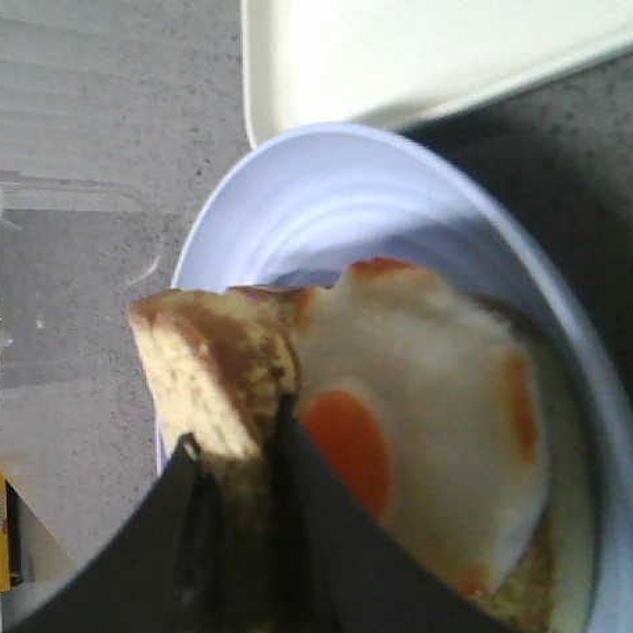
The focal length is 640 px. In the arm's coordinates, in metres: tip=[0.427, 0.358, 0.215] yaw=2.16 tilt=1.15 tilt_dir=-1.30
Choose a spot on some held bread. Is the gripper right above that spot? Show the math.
Held bread: pixel (211, 377)
Spot straight below the gripper: (508, 428)
Offset right in the image ≈ 0.017 m (measured parallel to the ground, though from here the point appears left of the landing spot)
Offset up in the image ≈ 0.021 m
Image right, in the arm's axes = (cos(yaw), sin(yaw)) = (cos(2.16), sin(2.16)) = (-0.556, 0.831)
Image up, in the arm's axes = (-sin(yaw), cos(yaw)) = (-0.831, -0.556)
Move = offset right × image right + offset up × image up = 0.017 × (-0.556, 0.831) + 0.021 × (-0.831, -0.556) = (-0.027, 0.002) m
New position = tip + move = (0.427, 0.358) + (-0.027, 0.002) = (0.400, 0.360) m
Length of the move = √((-0.027)² + 0.002²) = 0.027 m
Lined up (within 0.02 m)? 0.027 ≥ 0.02, so no
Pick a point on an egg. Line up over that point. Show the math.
Egg: pixel (421, 435)
Spot straight below the gripper: (508, 428)
Offset right in the image ≈ 0.016 m (measured parallel to the ground, though from here the point appears left of the landing spot)
Offset up in the image ≈ 0.007 m
Image right, in the arm's axes = (cos(yaw), sin(yaw)) = (cos(2.16), sin(2.16)) = (-0.556, 0.831)
Image up, in the arm's axes = (-sin(yaw), cos(yaw)) = (-0.831, -0.556)
Move = offset right × image right + offset up × image up = 0.016 × (-0.556, 0.831) + 0.007 × (-0.831, -0.556) = (-0.015, 0.009) m
New position = tip + move = (0.427, 0.358) + (-0.015, 0.009) = (0.412, 0.367) m
Length of the move = √((-0.015)² + 0.009²) = 0.017 m
Lined up before the move (within 0.02 m)? 0.017 < 0.02, so yes
